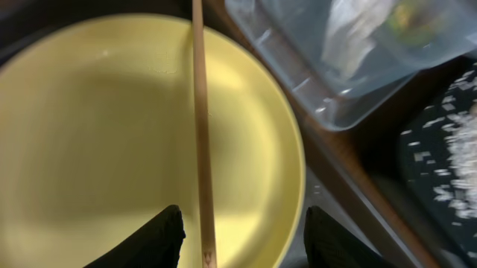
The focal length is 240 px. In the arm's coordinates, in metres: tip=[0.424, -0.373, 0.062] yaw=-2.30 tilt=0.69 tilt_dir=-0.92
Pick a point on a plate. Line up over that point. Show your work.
Plate: at (98, 167)
Where the gripper would land: (223, 207)
Offset right in the image ≈ -0.077 m
Offset up in the image ≈ 0.023 m
Image right, in the arm's axes = (cos(yaw), sin(yaw)) = (cos(-2.30), sin(-2.30)) = (-0.666, -0.746)
Image up, in the arm's axes = (-sin(yaw), cos(yaw)) = (0.746, -0.666)
Move = offset right × image right + offset up × image up = -0.077 × (-0.666, -0.746) + 0.023 × (0.746, -0.666) = (0.068, 0.042) m
Goal = tip + move = (0.424, -0.373) + (0.068, 0.042) = (0.492, -0.331) m
Length of the move = √(0.068² + 0.042²) = 0.080 m
Lined up to begin with (within 0.02 m)? 0.080 ≥ 0.02, so no
